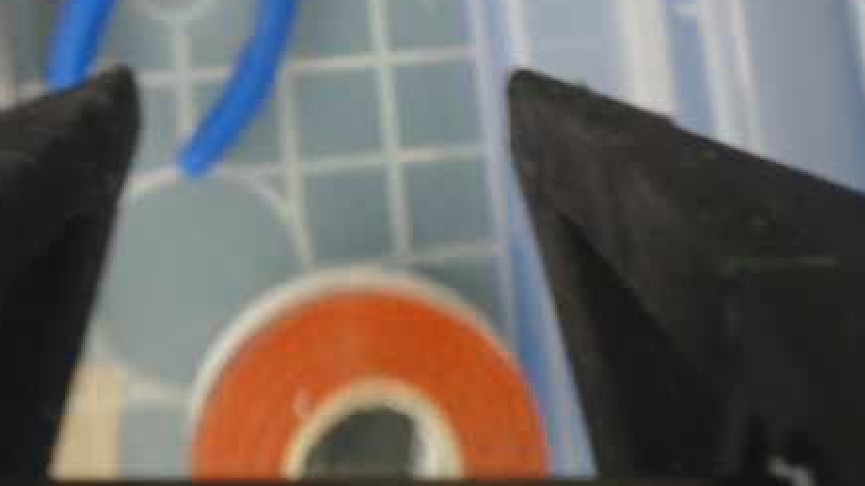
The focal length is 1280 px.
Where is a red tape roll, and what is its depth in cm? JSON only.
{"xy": [352, 350], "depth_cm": 30.2}
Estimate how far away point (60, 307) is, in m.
0.127
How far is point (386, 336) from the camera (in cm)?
30.3
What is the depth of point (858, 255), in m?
0.091
